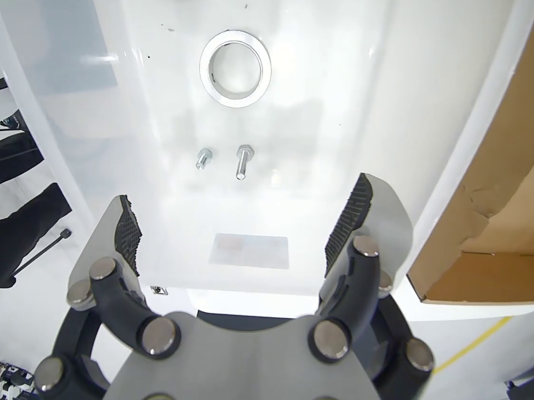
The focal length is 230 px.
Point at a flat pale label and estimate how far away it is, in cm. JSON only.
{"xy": [249, 252], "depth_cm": 17.8}
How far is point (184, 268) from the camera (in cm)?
16.7
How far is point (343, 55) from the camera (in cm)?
15.4
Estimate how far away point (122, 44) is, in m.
0.16
